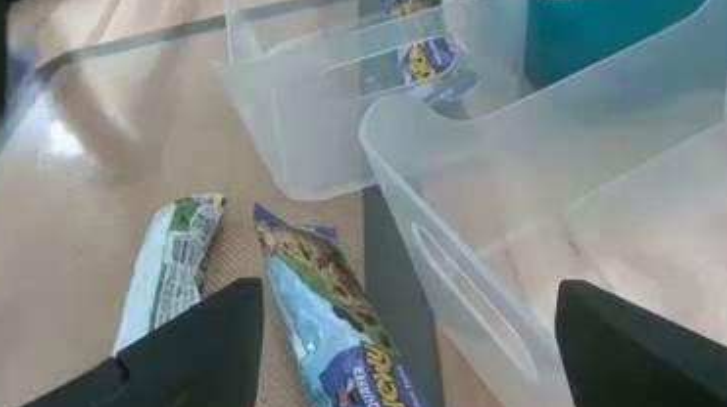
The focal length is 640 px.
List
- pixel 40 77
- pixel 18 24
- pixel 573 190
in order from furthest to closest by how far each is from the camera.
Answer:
1. pixel 18 24
2. pixel 40 77
3. pixel 573 190

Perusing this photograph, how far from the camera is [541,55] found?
11.68 inches

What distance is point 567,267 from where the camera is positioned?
0.791 ft

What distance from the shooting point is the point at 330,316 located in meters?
0.21

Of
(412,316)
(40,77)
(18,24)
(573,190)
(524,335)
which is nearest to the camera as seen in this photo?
(524,335)

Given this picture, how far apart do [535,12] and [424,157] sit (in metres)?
0.10

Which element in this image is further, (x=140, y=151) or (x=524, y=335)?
(x=140, y=151)

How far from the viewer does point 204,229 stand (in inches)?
11.12

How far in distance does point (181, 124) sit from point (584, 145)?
0.783ft

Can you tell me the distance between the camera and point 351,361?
19.7cm

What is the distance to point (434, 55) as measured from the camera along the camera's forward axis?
0.27 m

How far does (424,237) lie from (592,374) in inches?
3.81

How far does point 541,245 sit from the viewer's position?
251 millimetres

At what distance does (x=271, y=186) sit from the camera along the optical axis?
32.0 centimetres

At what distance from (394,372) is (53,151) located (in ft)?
0.99

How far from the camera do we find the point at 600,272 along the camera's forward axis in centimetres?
23.6

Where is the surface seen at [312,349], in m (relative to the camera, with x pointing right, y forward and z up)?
(-0.017, 0.209, -0.048)

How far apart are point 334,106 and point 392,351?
0.365 ft

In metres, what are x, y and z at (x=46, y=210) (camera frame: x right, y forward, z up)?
(-0.177, 0.352, -0.004)

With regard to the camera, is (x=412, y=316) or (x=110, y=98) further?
(x=110, y=98)

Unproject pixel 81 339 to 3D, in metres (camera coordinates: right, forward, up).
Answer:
(-0.120, 0.269, -0.058)

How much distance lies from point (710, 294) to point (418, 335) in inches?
3.97

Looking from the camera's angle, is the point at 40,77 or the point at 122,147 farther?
the point at 40,77
